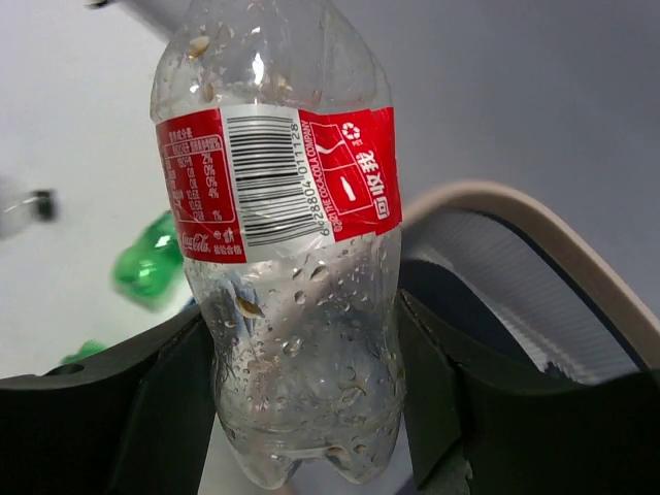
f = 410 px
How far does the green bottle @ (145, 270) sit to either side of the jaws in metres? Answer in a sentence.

I need to move sideways to line up with the green bottle @ (145, 270), and the move is 0.196 metres to the left.

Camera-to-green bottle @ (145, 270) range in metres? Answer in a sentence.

The distance from the camera to the green bottle @ (145, 270) is 0.439 metres.

